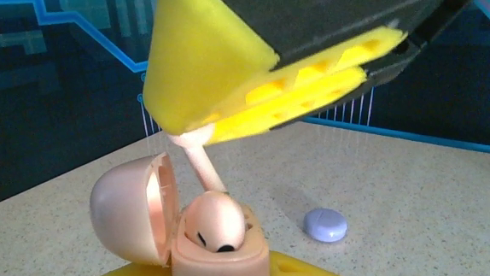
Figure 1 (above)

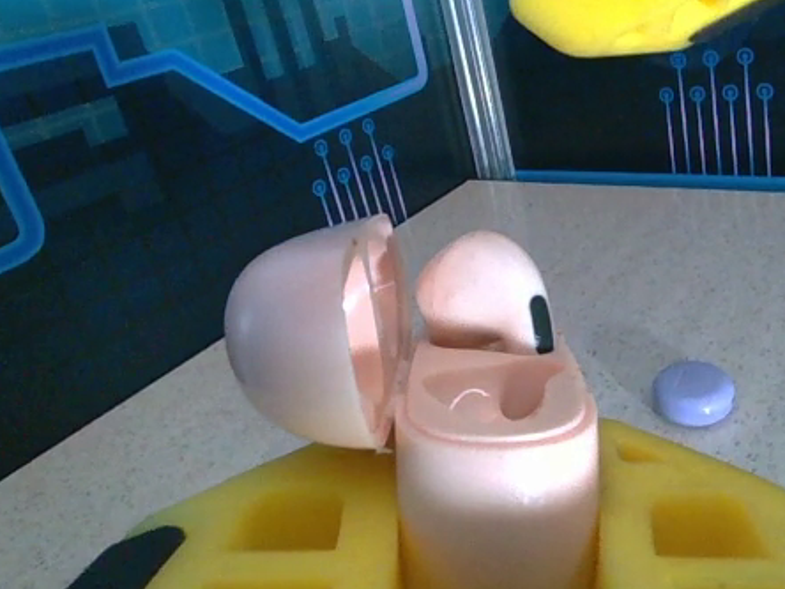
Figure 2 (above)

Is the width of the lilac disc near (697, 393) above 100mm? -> No.
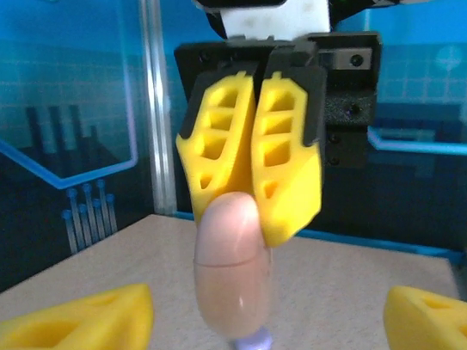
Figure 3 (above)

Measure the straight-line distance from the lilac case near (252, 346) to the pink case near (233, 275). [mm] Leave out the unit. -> 355
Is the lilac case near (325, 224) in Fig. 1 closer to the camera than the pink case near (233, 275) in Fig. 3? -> No.
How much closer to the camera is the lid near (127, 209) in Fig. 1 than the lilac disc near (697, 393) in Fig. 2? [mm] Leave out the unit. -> 347
